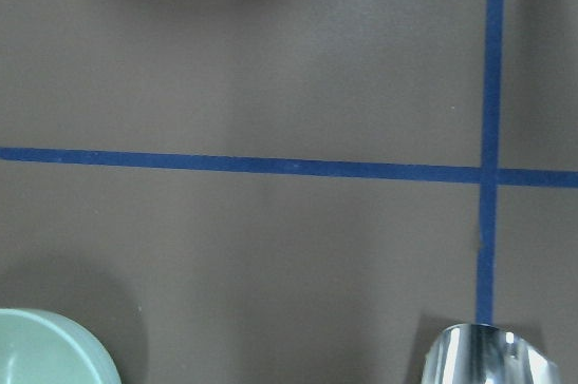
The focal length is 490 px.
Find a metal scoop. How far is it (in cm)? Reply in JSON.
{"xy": [486, 378], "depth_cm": 27.9}
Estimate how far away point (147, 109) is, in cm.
34.0
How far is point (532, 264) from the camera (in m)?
0.294
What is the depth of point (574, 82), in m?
0.294
